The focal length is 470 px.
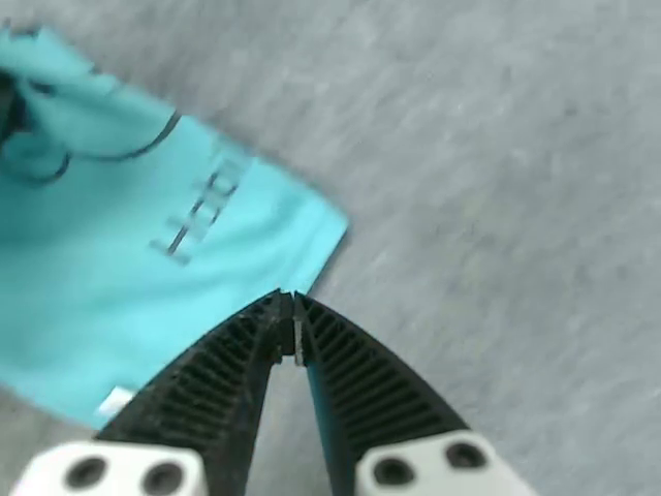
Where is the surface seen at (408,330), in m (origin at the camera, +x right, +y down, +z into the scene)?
(0.047, 0.050, 0.264)

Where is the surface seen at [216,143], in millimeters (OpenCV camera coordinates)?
(-51, -46, 223)

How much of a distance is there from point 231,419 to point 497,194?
0.22m

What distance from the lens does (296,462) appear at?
0.874 ft

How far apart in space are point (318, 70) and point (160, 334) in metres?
0.15

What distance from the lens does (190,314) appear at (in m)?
0.24

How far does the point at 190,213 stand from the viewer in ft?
0.74

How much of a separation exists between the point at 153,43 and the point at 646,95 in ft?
0.88

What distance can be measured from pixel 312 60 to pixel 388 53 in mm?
39

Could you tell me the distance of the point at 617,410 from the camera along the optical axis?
1.014 feet

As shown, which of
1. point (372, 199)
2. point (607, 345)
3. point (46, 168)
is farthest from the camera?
point (607, 345)

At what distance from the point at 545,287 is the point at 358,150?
0.14m

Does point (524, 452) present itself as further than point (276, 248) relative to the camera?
Yes

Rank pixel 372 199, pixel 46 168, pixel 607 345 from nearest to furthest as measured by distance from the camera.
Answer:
1. pixel 46 168
2. pixel 372 199
3. pixel 607 345

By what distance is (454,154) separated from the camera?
9.92 inches

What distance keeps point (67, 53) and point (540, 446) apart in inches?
13.41

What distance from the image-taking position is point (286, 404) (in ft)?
0.85

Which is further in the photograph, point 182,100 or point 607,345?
point 607,345

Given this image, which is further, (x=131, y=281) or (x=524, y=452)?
(x=524, y=452)

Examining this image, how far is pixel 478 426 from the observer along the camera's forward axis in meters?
0.29

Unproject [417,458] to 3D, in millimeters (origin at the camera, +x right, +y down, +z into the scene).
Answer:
(15, 35, 75)

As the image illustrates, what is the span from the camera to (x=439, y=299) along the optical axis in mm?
265

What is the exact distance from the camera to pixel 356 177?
0.792 ft
